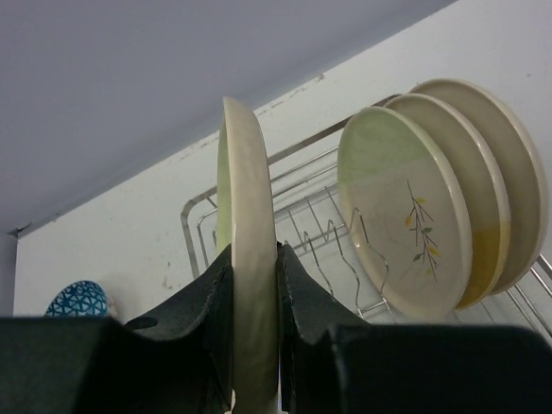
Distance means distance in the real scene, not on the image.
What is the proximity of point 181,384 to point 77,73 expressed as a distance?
576mm

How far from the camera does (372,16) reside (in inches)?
23.52

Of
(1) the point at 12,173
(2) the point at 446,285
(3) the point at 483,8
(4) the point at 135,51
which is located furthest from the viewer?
(1) the point at 12,173

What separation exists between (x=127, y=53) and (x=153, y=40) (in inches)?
1.66

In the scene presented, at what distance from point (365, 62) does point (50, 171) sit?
0.574m

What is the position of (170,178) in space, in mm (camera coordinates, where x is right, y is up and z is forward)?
(-184, 50, 643)

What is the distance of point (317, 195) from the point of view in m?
0.524

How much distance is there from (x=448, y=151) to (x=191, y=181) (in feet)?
1.435

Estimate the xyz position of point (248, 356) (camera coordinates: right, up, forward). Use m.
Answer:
(-0.008, -0.044, 0.109)

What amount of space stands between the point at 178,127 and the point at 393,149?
447mm

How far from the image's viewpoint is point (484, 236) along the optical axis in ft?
0.876

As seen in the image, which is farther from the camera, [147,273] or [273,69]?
[273,69]

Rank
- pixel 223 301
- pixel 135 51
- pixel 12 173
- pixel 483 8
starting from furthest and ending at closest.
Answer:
pixel 12 173
pixel 483 8
pixel 135 51
pixel 223 301

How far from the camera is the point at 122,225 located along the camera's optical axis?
2.087 feet

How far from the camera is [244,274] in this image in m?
0.111

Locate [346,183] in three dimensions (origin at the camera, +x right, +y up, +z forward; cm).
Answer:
(8.3, 2.7, 43.5)

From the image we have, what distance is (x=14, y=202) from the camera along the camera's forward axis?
679 millimetres

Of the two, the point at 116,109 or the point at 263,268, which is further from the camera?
the point at 116,109

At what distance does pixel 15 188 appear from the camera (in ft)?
2.145

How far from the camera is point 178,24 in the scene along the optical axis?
51.1cm

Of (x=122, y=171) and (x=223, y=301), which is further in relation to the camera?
(x=122, y=171)

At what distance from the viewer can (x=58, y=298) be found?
54.1 centimetres

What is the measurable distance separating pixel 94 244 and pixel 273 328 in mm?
618
